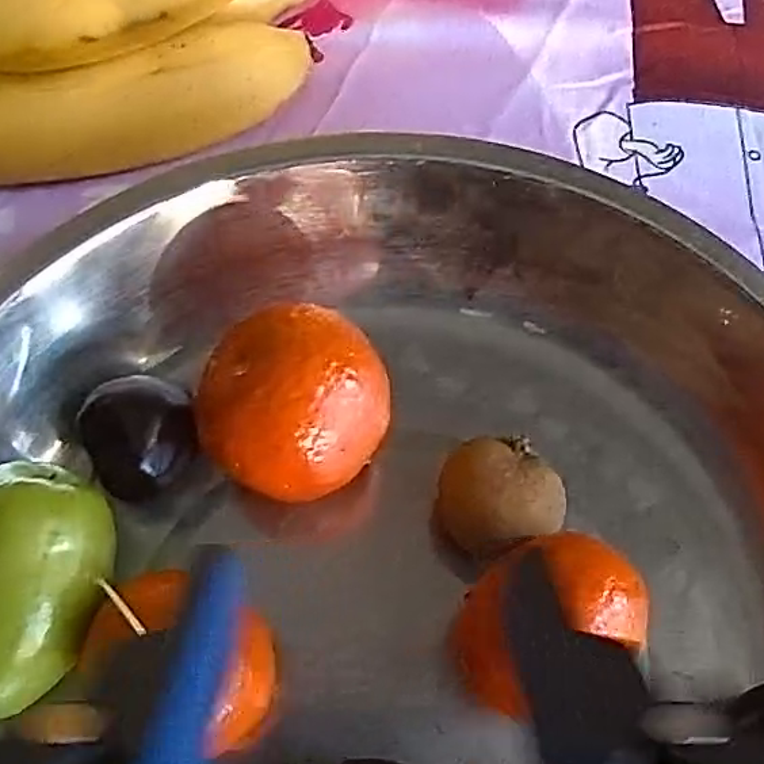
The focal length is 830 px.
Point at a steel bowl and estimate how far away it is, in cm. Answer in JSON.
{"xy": [523, 294], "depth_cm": 19.5}
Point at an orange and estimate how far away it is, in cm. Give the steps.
Pixel: (290, 393)
Edge pixels: (240, 483), (349, 320)
Size in the image = √((349 - 240)² + (483 - 320)²) = 196 px
Physical size ≈ 3.9 cm
Distance = focal length · physical size / size in the image = 830 · 3.9 / 196 = 16.5 cm
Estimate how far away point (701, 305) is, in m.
0.176
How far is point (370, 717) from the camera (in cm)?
15.9
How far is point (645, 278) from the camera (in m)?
0.181
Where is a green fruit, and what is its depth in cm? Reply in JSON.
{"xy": [26, 545], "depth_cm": 14.2}
